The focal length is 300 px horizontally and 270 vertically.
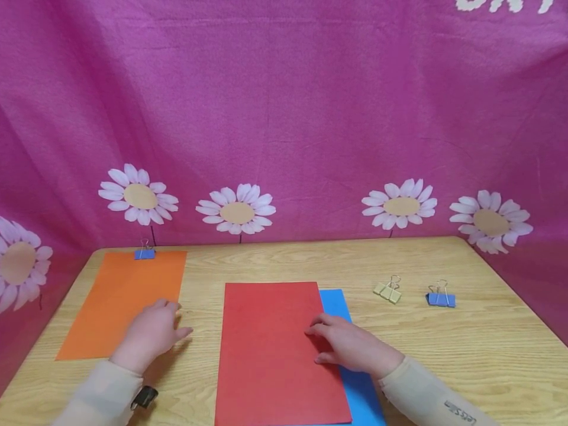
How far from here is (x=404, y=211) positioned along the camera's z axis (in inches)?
30.11

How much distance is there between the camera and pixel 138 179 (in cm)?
62.7

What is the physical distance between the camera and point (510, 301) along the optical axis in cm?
67.0

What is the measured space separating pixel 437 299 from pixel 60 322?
0.778 m

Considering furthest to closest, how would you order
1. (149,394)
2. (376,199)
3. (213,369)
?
(376,199) → (213,369) → (149,394)

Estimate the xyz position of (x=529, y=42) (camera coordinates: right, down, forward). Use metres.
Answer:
(0.369, -0.286, 0.494)

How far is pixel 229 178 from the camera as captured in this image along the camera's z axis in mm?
613

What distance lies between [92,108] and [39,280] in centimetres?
36.6

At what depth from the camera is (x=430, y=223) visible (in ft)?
2.676

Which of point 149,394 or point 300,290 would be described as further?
point 300,290

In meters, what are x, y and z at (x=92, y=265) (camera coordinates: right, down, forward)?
(-0.479, 0.146, 0.695)

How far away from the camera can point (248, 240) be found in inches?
30.77

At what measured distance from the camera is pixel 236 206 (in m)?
0.666

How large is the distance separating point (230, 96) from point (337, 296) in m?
0.503

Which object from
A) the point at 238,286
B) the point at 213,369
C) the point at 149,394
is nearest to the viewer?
the point at 149,394

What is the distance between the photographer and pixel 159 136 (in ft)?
1.702

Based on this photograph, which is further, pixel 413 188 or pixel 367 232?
pixel 367 232

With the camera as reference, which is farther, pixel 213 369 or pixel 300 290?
pixel 300 290

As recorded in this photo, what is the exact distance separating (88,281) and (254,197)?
0.450 m

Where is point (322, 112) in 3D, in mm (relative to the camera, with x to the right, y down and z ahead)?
(72, -216, 585)

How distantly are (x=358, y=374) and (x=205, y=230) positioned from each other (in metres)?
0.468

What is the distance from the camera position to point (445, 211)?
2.594 feet

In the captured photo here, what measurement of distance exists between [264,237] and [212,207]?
0.180 meters
